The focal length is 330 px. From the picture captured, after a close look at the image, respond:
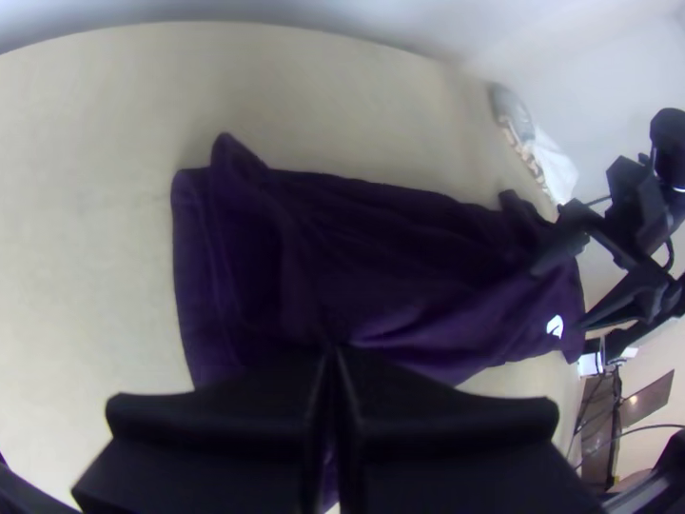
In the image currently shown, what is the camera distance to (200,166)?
0.552 ft

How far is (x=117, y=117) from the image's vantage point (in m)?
0.14

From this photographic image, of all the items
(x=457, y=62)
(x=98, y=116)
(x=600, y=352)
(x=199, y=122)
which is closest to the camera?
(x=98, y=116)

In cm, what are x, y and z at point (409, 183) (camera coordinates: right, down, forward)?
(6.1, -6.7, 29.0)

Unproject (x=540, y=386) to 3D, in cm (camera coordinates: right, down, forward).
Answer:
(28.7, 18.4, 38.3)

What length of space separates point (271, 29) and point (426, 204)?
0.687 feet

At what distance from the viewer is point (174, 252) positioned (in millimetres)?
143

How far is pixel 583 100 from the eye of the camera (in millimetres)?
861

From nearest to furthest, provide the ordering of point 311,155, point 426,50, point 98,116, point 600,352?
point 98,116 → point 311,155 → point 600,352 → point 426,50

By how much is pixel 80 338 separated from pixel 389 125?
0.30m

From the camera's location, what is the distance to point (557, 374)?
17.62 inches

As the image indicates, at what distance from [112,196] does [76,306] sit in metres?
0.06

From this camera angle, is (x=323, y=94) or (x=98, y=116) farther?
(x=323, y=94)

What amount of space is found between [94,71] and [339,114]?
0.19 metres

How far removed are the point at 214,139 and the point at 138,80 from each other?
0.07 metres

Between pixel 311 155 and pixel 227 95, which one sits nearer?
pixel 227 95

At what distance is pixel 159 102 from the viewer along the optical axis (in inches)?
6.28

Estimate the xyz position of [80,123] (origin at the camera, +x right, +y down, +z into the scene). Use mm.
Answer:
(-141, -74, 125)

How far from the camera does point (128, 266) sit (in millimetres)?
131

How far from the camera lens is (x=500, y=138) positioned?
54.6 centimetres

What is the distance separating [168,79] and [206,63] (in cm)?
3.5

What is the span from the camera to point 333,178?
216mm

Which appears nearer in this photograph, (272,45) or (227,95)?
(227,95)
